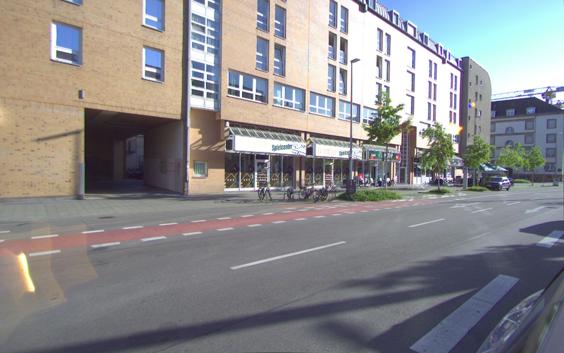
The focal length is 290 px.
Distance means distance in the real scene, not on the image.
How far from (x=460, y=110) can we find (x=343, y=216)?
45250 mm

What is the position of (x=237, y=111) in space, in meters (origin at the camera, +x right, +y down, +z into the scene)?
(-2.73, -4.00, 19.60)

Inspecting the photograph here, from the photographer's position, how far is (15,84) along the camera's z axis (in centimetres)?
1248

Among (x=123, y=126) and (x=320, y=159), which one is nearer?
(x=123, y=126)

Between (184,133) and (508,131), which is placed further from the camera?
(508,131)

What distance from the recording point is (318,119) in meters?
24.8

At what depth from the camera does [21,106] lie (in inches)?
498

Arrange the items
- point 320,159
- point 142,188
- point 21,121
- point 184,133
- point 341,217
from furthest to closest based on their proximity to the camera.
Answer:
point 320,159 → point 142,188 → point 184,133 → point 21,121 → point 341,217

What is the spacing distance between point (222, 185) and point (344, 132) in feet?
43.3

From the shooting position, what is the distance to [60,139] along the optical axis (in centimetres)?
1352

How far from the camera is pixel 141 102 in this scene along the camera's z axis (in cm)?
1576

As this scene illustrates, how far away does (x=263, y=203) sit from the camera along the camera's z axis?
15.0 metres

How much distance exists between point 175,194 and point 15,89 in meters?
8.36

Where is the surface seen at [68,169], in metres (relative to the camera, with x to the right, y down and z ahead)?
(-9.85, -0.14, 13.72)

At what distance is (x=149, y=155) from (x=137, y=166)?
53.3 ft

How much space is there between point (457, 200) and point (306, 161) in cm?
1159

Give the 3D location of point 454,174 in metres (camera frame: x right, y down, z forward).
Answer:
(28.64, 0.24, 47.34)

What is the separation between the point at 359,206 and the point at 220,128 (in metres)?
10.4

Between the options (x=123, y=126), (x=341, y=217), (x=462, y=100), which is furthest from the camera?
(x=462, y=100)

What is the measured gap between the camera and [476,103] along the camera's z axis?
48940 millimetres

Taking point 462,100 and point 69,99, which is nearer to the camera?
point 69,99

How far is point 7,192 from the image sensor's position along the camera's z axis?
40.6 feet

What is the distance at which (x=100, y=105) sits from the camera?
47.6ft
